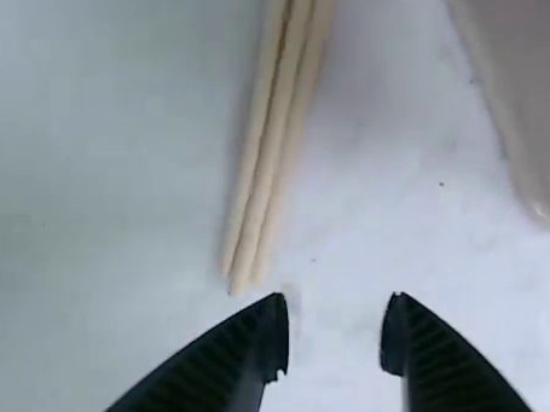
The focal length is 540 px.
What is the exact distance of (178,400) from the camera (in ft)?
0.313

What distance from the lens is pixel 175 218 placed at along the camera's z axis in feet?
0.544

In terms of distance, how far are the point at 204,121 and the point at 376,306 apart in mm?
80

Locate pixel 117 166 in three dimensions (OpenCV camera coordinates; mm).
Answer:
(-45, -11, 163)

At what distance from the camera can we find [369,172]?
171 mm

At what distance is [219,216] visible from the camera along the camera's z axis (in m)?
0.167

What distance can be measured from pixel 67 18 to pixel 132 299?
81 mm

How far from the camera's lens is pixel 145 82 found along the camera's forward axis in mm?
161

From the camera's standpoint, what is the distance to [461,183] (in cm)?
17.4

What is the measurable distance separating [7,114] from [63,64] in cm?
2.0

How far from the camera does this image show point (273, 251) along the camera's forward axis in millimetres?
170

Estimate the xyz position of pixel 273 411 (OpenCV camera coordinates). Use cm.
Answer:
(0.0, 6.8, 17.7)

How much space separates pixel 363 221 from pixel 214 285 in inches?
2.00

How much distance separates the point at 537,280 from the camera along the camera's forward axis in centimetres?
18.1

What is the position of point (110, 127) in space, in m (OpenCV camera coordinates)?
(-0.047, -0.022, 0.161)

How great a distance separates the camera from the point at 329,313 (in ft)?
0.573

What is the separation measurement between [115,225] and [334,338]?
77mm

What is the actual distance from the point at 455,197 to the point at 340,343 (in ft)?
0.200
